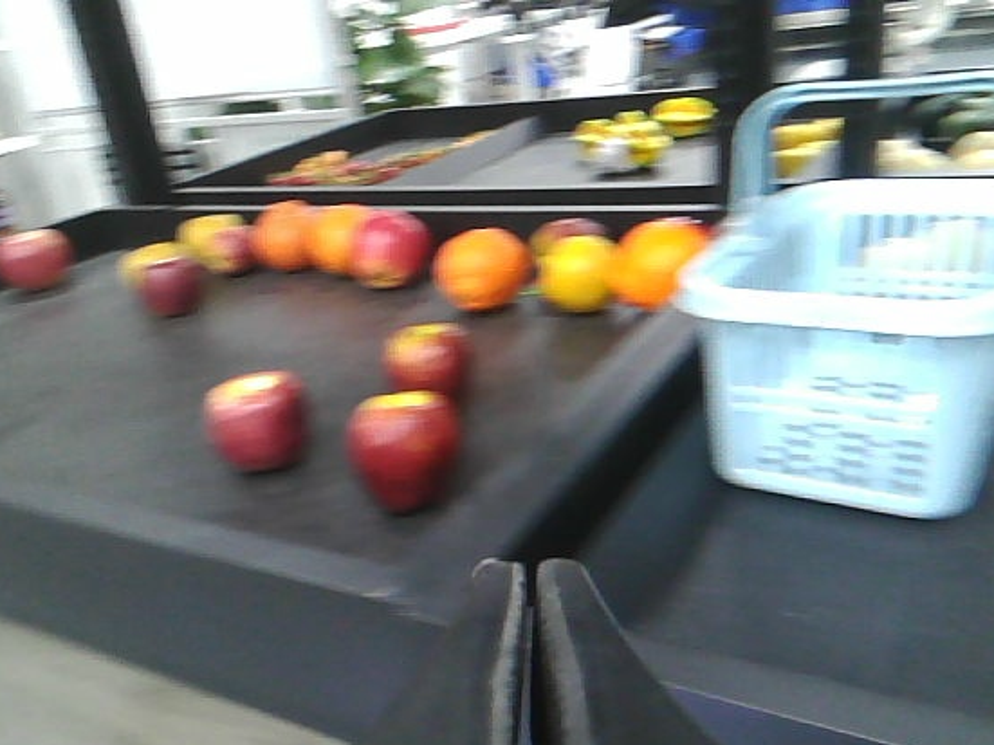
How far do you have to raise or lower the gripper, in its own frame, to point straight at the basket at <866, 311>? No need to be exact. 6 cm down
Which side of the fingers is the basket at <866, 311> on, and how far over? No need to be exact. 19 cm to the right
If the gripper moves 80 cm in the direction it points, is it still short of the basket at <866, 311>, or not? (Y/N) N
